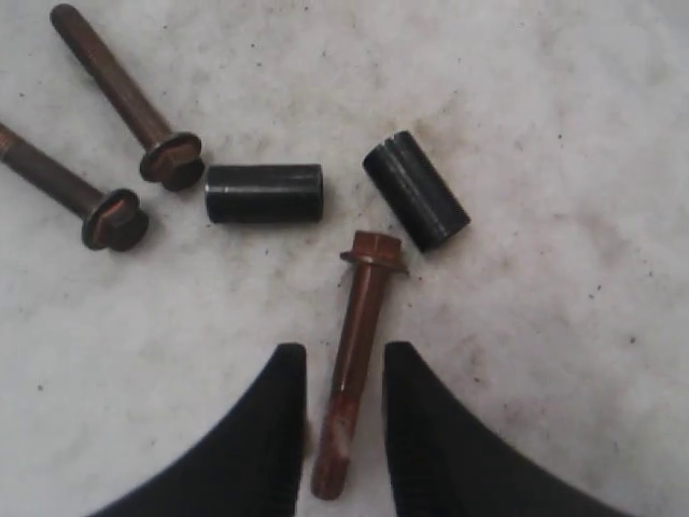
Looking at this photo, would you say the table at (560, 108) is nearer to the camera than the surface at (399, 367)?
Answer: Nope.
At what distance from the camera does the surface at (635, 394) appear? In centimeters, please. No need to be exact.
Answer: 16 centimeters.
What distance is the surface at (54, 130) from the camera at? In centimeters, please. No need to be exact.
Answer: 17 centimeters.
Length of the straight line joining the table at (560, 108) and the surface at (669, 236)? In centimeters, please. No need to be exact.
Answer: 5 centimeters.
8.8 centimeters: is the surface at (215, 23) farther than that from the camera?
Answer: Yep.
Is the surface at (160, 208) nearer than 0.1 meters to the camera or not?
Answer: Nope.
